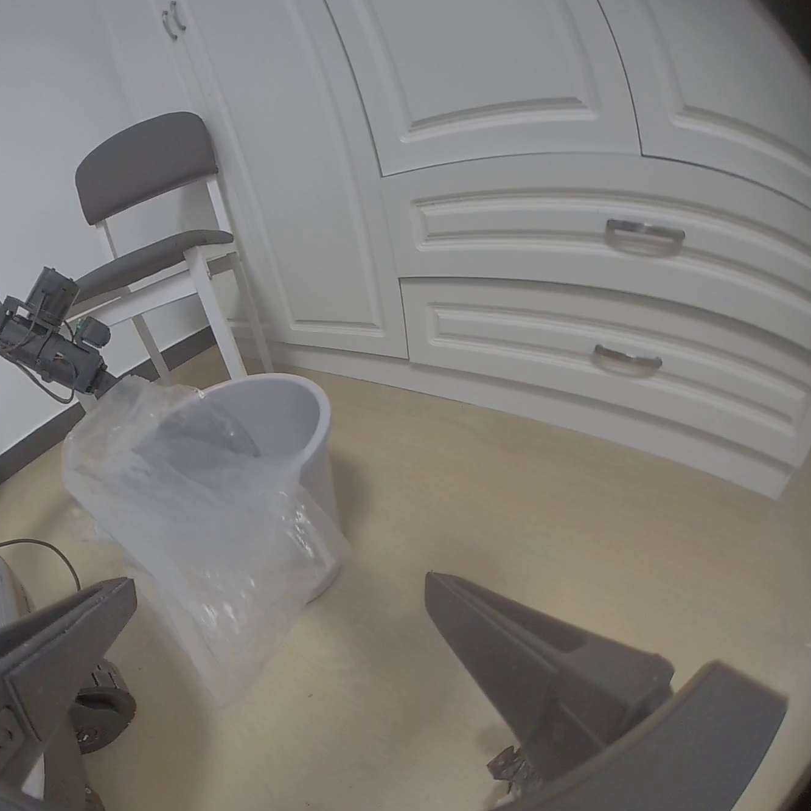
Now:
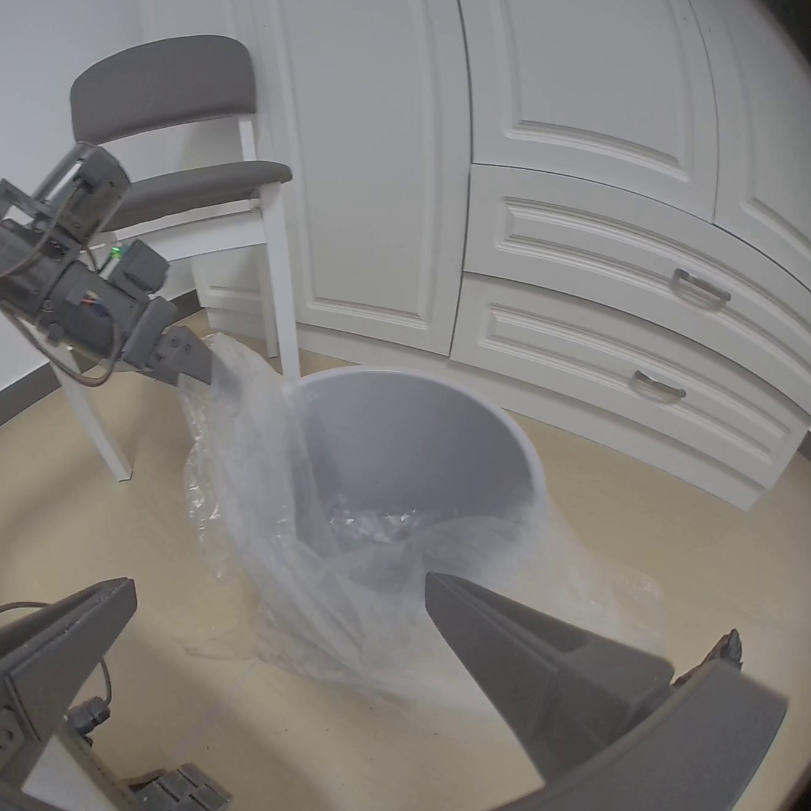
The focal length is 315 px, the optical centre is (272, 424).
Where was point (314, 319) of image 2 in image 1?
[298, 339]
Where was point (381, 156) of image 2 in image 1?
[312, 190]
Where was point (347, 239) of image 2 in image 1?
[305, 266]
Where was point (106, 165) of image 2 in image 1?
[56, 281]
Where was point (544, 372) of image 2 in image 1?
[497, 362]
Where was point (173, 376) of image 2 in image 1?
[103, 395]
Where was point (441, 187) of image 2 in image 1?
[363, 206]
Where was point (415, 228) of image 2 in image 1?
[352, 247]
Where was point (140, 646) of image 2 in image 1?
hidden
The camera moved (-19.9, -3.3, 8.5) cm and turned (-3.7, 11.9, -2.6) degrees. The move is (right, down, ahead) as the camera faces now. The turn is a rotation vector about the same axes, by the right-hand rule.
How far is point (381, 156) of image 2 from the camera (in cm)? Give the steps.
Same point in image 1: (312, 190)
Lens distortion: too large to triangulate
Estimated depth ≈ 43.7 cm
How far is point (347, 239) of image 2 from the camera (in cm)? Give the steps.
Same point in image 1: (305, 266)
Lens distortion: too large to triangulate
Estimated depth ≈ 58.1 cm
